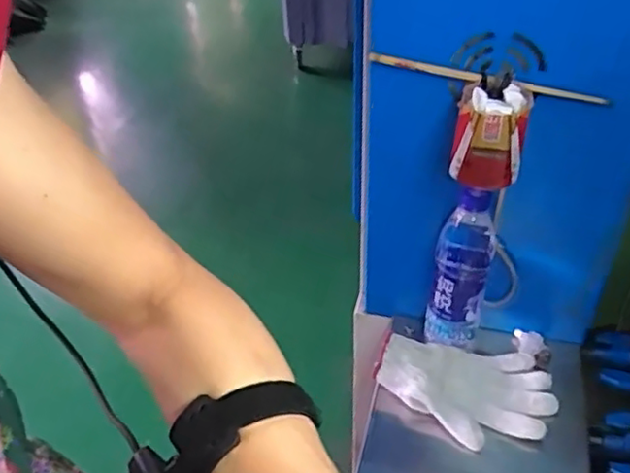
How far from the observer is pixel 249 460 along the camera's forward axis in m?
0.313

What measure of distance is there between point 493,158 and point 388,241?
0.242 m

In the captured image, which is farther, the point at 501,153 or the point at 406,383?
the point at 406,383

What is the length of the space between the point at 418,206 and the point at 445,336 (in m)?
0.168

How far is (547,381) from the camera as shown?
74.2 cm

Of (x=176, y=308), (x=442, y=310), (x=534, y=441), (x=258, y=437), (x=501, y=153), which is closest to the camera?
(x=258, y=437)

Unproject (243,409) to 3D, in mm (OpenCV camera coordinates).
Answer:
(-37, 89, 328)

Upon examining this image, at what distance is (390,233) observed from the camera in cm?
82.5

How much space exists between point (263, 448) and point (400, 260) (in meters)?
0.538

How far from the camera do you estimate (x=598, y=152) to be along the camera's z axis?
65.3 cm

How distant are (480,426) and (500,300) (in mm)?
159

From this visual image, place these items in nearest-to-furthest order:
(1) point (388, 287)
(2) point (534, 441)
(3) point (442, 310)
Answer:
(2) point (534, 441), (3) point (442, 310), (1) point (388, 287)

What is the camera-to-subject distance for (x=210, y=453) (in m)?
0.321

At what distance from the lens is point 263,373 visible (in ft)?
1.119

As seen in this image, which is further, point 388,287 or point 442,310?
point 388,287

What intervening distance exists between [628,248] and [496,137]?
30.8 cm

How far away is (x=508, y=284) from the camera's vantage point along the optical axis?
76.7cm

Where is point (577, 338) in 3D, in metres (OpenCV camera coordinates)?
(0.322, 0.126, 0.795)

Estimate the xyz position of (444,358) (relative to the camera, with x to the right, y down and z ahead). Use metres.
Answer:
(0.152, 0.145, 0.759)

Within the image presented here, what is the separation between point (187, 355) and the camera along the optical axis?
347 millimetres

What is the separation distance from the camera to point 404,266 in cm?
82.8

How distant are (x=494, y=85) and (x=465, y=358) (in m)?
0.321

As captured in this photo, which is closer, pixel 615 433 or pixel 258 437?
pixel 258 437
